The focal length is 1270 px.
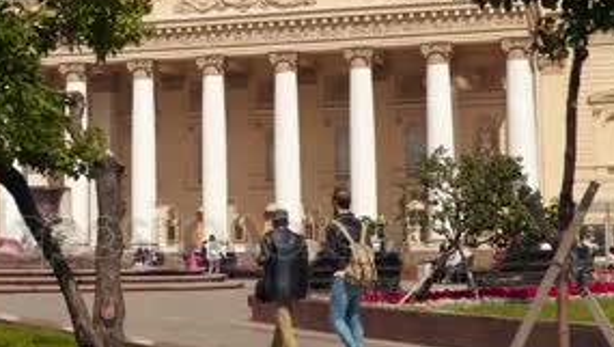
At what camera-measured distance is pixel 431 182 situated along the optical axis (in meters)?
24.8

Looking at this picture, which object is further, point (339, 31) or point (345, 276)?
point (339, 31)

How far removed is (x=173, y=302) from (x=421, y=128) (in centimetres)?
2992

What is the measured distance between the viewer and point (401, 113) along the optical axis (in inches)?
2226

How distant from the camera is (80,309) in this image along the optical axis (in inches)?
414

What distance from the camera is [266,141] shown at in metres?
57.8

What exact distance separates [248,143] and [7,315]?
126 feet

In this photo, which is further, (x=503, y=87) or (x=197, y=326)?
(x=503, y=87)

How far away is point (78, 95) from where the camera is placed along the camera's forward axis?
36.5 feet

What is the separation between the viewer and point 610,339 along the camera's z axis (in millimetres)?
6675

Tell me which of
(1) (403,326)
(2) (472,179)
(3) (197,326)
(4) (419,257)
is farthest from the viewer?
(4) (419,257)

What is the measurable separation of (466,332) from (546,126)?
41500 mm

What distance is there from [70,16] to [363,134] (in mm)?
38851

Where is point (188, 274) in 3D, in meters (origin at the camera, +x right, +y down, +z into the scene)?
(-3.22, 2.75, 34.70)

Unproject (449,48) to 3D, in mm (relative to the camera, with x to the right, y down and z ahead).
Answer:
(5392, -4772, 49124)

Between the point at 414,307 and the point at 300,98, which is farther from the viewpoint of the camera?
the point at 300,98

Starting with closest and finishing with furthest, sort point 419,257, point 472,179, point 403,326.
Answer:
point 403,326, point 472,179, point 419,257

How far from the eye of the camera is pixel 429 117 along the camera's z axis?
49330 millimetres

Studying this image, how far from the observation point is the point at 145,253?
46.8m

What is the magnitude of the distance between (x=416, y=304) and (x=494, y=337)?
4.83 m

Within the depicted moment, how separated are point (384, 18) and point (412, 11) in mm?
1114

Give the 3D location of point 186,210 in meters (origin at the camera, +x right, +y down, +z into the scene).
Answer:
(-5.47, 1.67, 57.81)

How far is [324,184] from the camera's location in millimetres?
57269
